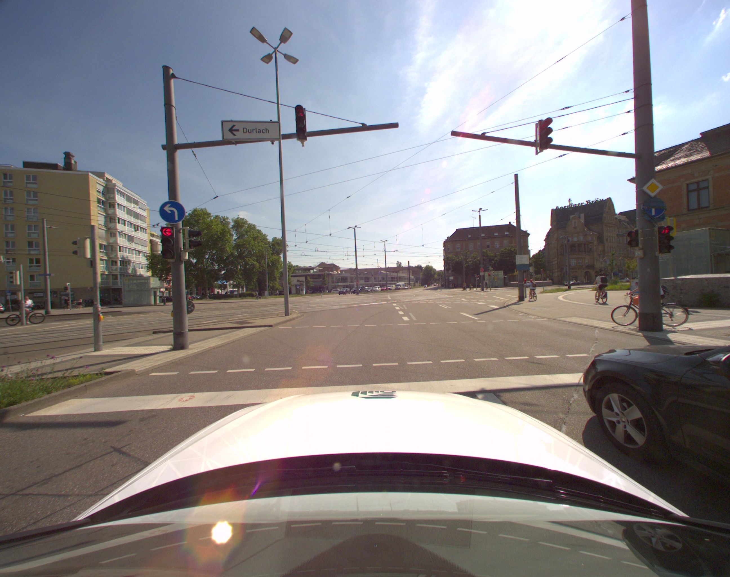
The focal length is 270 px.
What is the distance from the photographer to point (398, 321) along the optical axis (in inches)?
490

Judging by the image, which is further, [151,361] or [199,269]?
[199,269]

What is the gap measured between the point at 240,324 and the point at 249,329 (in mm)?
1008

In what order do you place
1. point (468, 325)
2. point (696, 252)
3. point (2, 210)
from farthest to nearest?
point (2, 210), point (696, 252), point (468, 325)

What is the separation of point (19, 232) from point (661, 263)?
81.7 m

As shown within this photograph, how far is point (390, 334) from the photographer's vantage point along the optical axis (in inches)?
360

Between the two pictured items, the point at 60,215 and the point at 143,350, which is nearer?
the point at 143,350

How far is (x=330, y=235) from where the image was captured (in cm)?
2095

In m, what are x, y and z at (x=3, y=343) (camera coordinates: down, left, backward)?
(2.01, 13.36, -9.96)

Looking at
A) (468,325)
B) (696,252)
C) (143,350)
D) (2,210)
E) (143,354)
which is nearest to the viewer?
(143,354)

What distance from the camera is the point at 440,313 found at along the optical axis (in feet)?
50.3

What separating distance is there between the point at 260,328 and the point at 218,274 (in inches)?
2429

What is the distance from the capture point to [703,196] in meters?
26.5

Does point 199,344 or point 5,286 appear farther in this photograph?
point 5,286

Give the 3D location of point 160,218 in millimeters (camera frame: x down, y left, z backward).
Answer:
(-1748, 5397, -7048)

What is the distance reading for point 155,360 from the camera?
236 inches

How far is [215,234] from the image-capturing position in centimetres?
5596

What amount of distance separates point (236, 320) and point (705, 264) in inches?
1109

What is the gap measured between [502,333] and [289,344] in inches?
256

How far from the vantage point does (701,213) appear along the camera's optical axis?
23157 mm

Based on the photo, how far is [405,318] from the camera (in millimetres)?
13635

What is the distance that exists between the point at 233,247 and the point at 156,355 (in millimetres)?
68463

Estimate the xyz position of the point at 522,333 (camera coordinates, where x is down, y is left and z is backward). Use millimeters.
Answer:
(1451, -4805, -8644)
